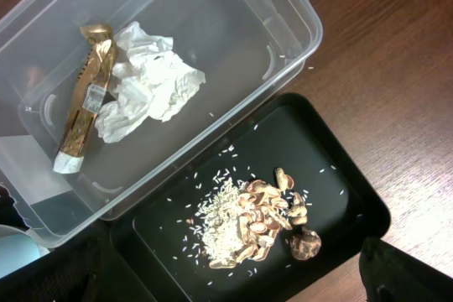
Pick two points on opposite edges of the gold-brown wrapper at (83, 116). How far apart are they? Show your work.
Real size ≈ 16.8 cm
Edge pixels: (73, 171), (102, 24)
Size in pixels = sqrt((102 - 73)^2 + (171 - 24)^2) = 150 px
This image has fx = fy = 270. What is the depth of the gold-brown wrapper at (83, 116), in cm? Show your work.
Depth = focal length * real size / size in pixels = 270 * 16.8 / 150 = 30.2 cm
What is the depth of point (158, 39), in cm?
29.3
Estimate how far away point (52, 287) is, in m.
0.070
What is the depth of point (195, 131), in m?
0.328
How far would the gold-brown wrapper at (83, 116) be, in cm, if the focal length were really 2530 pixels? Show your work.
Depth = focal length * real size / size in pixels = 2530 * 16.8 / 150 = 283.4 cm
